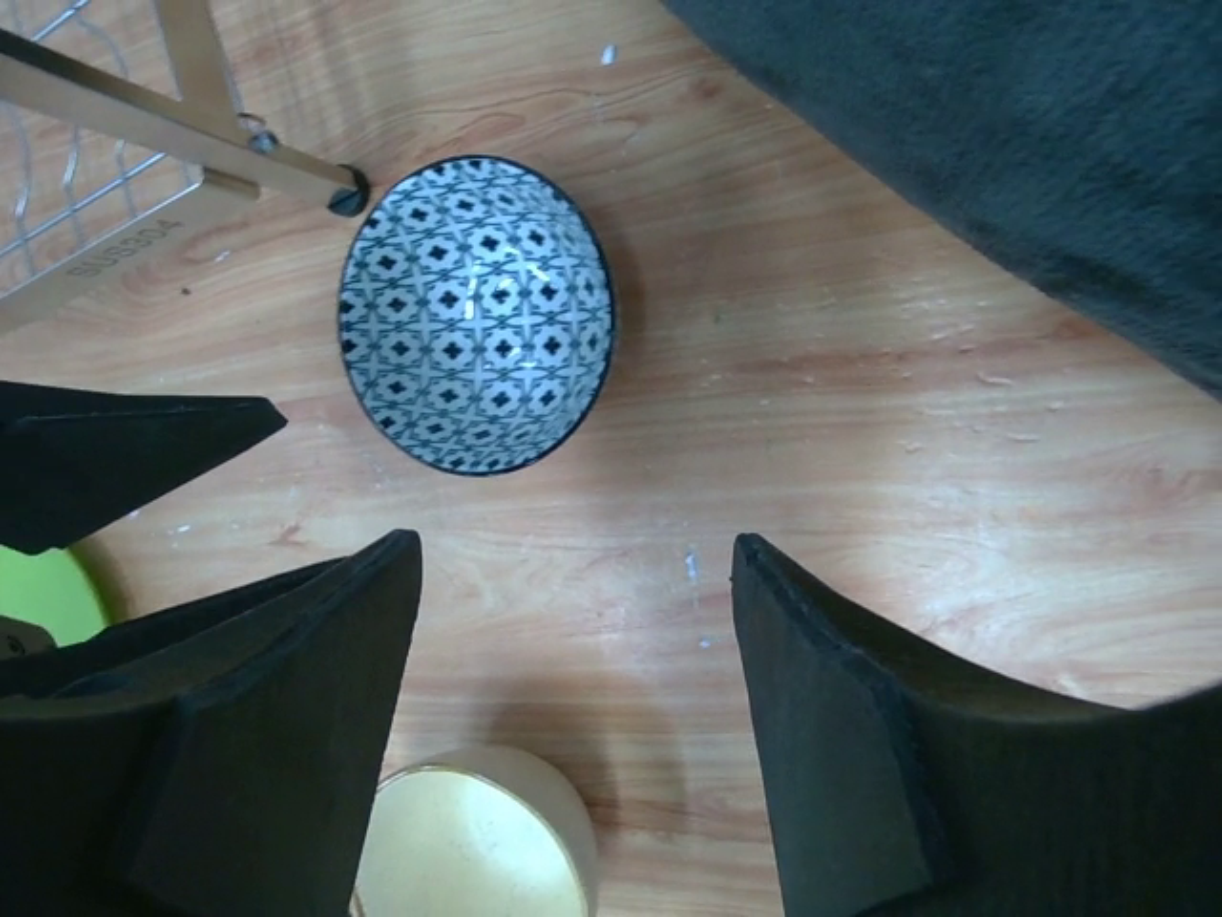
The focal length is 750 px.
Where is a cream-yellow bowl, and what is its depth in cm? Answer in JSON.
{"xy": [482, 831], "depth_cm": 29.2}
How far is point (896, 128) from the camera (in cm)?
14.7
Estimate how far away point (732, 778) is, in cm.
31.7
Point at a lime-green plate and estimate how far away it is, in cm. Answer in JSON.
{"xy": [48, 591], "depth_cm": 45.0}
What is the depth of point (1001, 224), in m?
0.15
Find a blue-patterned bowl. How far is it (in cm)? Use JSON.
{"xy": [478, 300], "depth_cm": 32.0}
